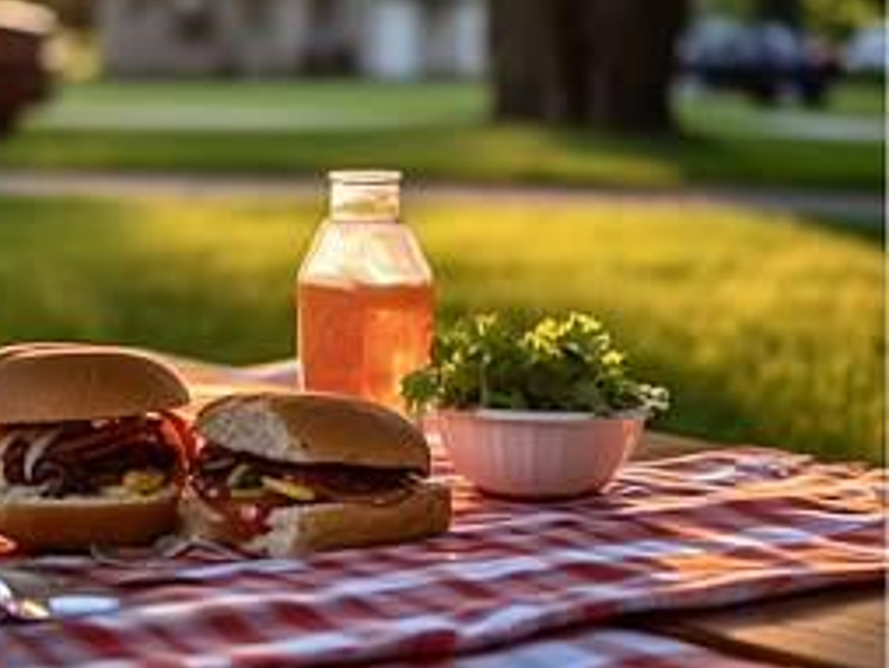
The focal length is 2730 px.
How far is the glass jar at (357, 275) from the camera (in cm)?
242.4
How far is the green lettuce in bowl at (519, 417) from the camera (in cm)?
215.4
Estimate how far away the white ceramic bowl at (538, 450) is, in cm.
213.5
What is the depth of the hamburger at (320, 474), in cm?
195.4
